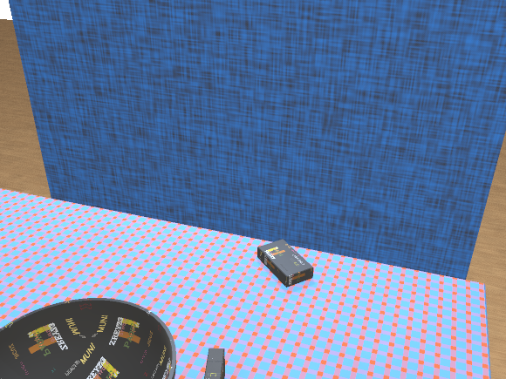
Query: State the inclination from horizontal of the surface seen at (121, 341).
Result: 53°
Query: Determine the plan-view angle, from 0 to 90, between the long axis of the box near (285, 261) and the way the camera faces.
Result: 29°
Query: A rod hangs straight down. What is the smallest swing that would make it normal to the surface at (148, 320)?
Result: 82°
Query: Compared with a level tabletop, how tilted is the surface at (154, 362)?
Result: 54°
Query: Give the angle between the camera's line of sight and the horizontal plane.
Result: 28°
